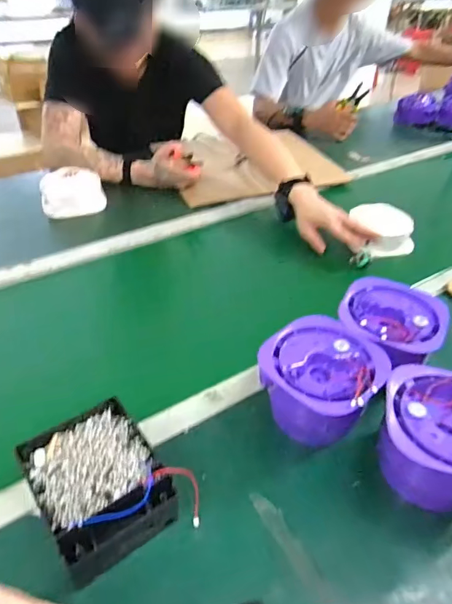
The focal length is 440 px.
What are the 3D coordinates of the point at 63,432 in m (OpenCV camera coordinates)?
(-0.180, 0.144, 0.489)

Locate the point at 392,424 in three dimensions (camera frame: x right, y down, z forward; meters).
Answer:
(0.179, 0.132, 0.475)

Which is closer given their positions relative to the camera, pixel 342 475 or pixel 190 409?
pixel 342 475

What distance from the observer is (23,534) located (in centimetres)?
43.3

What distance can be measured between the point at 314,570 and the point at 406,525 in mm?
122

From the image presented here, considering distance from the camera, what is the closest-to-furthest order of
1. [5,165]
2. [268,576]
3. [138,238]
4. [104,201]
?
[268,576] → [138,238] → [104,201] → [5,165]

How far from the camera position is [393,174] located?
1.803 m

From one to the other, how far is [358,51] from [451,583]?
1.939 metres

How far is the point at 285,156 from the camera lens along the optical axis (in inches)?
39.57

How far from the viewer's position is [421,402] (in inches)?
19.83

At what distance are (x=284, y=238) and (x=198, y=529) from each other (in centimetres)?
68.8

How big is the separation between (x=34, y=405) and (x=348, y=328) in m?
0.804

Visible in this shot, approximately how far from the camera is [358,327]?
1.932 ft

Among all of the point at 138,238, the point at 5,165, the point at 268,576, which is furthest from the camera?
the point at 5,165

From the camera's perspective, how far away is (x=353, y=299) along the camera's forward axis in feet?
2.125

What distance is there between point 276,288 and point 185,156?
14.52 inches

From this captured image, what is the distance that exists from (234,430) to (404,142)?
1.564 metres

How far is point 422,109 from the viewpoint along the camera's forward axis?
1650 millimetres

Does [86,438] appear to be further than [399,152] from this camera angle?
No

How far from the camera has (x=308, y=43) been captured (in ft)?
5.229

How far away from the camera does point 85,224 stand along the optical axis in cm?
104.3

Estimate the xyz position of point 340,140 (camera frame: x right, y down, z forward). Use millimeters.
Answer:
(379, -533, 1463)

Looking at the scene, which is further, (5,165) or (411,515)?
(5,165)
